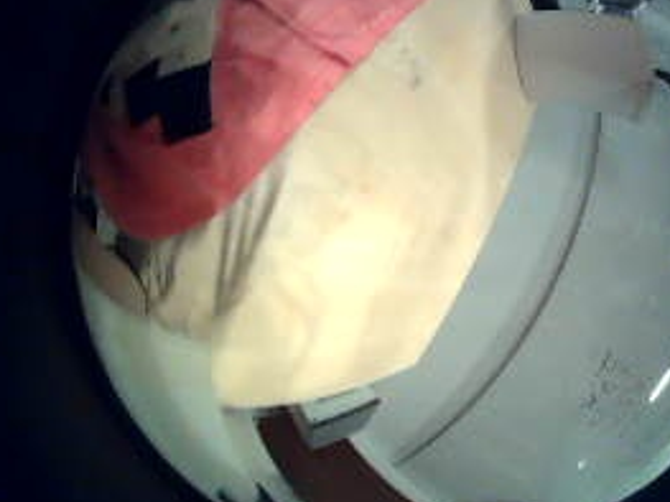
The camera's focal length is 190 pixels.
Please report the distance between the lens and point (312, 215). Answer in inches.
~5.0 inches

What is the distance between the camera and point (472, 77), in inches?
~4.0 inches

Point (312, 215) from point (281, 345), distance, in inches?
~4.6 inches

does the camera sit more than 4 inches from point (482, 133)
yes

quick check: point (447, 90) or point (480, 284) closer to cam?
point (447, 90)

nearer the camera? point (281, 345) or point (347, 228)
point (347, 228)

